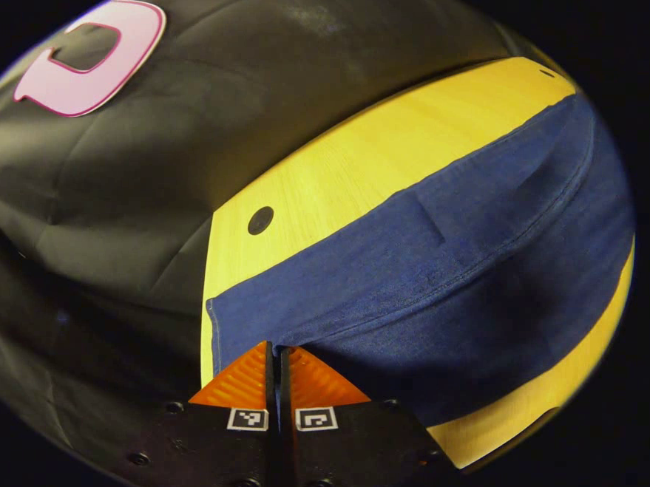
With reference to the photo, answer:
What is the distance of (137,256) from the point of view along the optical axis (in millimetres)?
438

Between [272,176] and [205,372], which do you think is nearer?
[205,372]

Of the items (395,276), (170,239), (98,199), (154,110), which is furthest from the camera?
(170,239)

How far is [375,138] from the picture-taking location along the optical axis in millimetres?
297

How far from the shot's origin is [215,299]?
295 mm

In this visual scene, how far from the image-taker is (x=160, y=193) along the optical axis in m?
0.355

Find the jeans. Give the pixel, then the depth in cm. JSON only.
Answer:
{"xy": [401, 272], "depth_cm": 18.0}

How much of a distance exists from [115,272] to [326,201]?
1.842 ft

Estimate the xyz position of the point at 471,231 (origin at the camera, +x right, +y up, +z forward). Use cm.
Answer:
(11.8, 1.1, 16.3)

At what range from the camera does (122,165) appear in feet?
0.876

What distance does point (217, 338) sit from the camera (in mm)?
254

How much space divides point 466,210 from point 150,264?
2.074ft

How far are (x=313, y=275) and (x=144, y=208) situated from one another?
38.4cm

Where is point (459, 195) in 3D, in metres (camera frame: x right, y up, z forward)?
(0.122, 0.048, 0.183)

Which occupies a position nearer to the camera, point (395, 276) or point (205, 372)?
point (395, 276)

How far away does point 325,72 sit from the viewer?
0.851 ft

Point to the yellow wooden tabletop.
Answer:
[371, 154]

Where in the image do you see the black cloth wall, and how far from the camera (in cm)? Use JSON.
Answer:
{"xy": [120, 183], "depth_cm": 29.2}

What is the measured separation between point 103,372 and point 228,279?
15.71 inches

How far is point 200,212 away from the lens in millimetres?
439
